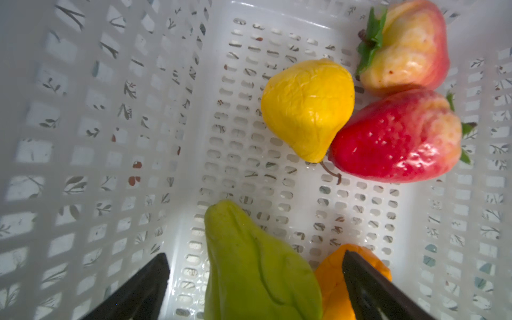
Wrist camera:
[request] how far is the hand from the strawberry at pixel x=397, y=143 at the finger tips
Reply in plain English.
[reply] The strawberry at pixel x=397, y=143 is located 10.9 centimetres from the end effector's fingertips.
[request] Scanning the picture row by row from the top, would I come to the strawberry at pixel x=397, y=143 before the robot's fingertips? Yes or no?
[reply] Yes.
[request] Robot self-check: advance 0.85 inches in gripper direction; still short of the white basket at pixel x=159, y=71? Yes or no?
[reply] Yes.
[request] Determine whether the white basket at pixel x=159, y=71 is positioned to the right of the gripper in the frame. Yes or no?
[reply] No.
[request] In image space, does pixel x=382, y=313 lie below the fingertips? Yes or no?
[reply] Yes.
